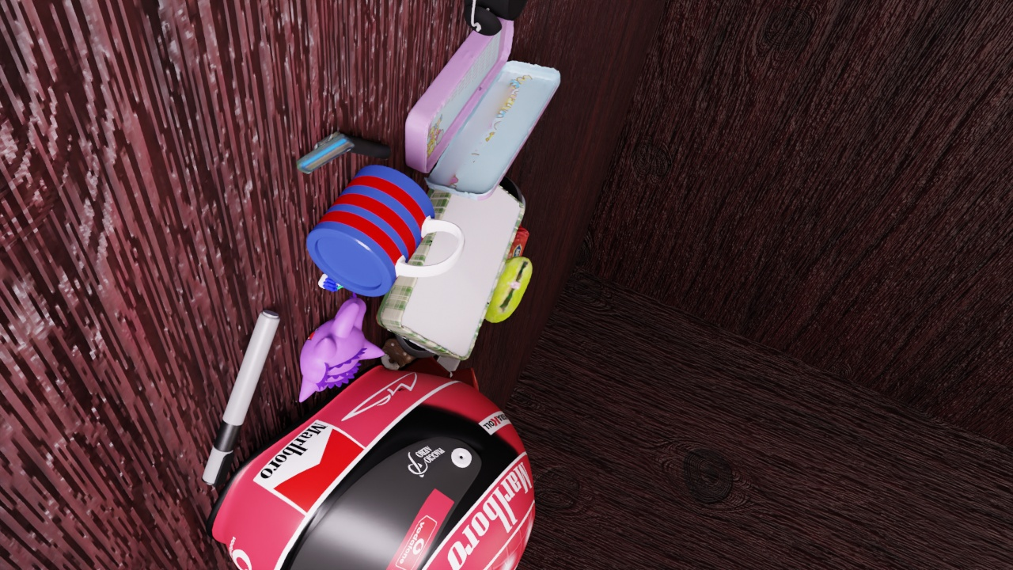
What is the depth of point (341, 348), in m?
0.623
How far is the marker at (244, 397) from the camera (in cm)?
54.8
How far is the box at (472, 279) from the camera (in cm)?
81.1
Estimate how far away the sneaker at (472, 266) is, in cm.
94.4
